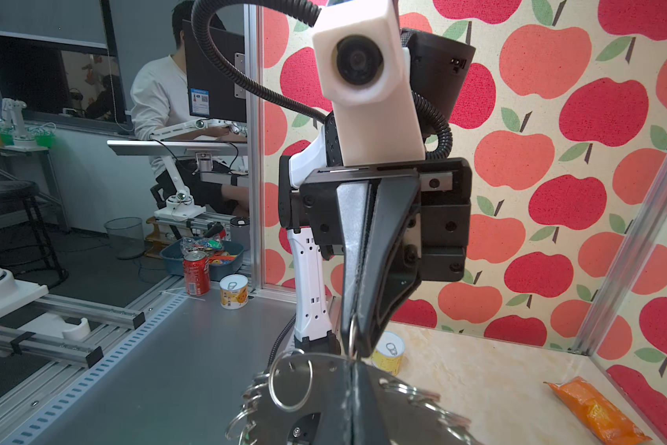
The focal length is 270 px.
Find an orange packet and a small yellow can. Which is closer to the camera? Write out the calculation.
Orange packet: at (591, 408), depth ≈ 55.3 cm
Small yellow can: at (234, 296), depth ≈ 74.7 cm
Compare the depths: 55.3 < 74.7
Answer: orange packet
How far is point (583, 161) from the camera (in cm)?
65.0
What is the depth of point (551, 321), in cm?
80.3
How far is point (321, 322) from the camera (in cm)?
49.9
